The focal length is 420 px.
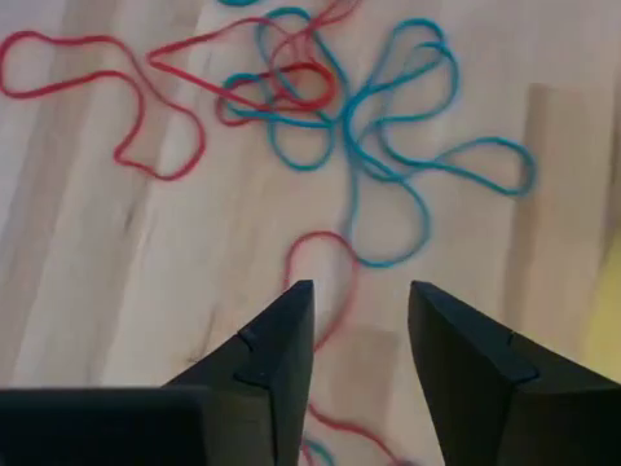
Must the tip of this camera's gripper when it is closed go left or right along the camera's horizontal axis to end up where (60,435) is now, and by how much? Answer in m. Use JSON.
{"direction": "left", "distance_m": 0.036}

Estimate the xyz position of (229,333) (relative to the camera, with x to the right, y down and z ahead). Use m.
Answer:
(-0.038, 0.047, 0.201)

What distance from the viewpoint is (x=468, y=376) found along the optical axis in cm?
7.3

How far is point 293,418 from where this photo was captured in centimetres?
7.4

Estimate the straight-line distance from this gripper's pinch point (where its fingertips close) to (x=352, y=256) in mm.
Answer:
93

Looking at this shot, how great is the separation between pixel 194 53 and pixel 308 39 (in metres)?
0.061

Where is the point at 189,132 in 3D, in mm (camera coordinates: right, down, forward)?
(-62, -51, 218)

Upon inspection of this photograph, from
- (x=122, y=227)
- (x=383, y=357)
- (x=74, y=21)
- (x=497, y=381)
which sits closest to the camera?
(x=497, y=381)

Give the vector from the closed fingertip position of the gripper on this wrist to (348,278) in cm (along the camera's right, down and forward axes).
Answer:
(0.3, 0.4, 9.1)

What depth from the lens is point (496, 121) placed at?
0.676 feet

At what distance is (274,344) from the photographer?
2.77 inches

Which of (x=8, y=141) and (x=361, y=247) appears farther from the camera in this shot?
(x=8, y=141)

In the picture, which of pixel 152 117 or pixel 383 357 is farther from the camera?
pixel 152 117

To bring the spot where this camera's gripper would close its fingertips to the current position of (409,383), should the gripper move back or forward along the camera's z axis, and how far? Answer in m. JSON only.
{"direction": "forward", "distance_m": 0.082}

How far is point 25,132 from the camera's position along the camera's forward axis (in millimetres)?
226

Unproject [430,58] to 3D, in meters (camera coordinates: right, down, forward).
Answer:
(0.062, -0.090, 0.214)

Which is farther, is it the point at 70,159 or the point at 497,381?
the point at 70,159

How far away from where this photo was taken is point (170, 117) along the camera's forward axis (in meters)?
0.220

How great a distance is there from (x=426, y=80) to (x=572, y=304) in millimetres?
129

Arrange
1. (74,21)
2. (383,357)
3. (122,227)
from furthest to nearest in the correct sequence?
1. (74,21)
2. (122,227)
3. (383,357)

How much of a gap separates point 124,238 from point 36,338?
0.206 feet

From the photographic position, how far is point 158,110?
0.222 m

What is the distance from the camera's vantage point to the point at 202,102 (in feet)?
0.723

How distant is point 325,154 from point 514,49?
112 millimetres

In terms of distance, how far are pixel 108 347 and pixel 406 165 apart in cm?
16.8

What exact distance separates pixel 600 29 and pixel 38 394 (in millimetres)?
272

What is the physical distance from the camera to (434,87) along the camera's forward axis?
0.693ft
